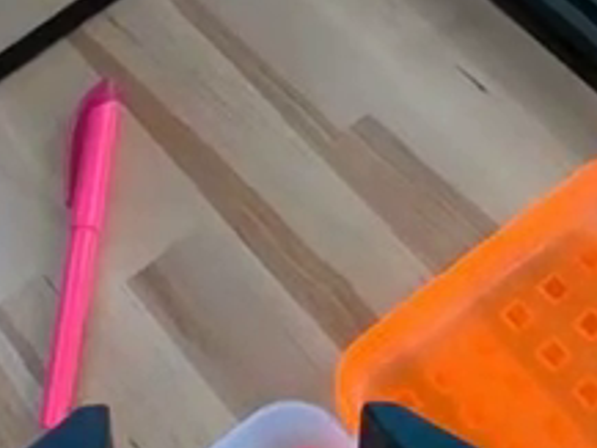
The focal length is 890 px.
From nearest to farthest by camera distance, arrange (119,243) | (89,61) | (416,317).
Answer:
(416,317)
(119,243)
(89,61)

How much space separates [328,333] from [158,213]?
0.258 ft

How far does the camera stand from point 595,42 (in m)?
0.361

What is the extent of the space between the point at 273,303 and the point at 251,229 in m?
0.030

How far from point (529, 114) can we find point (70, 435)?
11.87 inches

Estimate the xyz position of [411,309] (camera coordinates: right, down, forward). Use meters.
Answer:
(0.036, 0.029, 0.303)

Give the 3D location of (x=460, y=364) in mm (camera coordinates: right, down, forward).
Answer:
(55, 49, 316)

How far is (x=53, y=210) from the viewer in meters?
0.336

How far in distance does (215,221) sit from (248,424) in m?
0.080

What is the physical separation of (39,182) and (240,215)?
0.261ft

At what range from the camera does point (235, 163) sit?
348 mm

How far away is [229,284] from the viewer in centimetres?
32.8

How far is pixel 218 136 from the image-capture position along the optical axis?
0.352 meters

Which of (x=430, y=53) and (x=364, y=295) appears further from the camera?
(x=430, y=53)

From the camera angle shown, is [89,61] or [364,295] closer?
[364,295]

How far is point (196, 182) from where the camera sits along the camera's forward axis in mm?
344

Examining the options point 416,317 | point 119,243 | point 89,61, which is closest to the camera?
point 416,317

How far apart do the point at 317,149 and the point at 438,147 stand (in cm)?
4.6

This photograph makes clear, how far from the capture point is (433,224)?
0.343m

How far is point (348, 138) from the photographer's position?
355 millimetres

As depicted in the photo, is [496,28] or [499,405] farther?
[496,28]

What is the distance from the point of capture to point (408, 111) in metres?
0.361

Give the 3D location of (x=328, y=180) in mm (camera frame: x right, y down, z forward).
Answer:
(10, -16, 347)
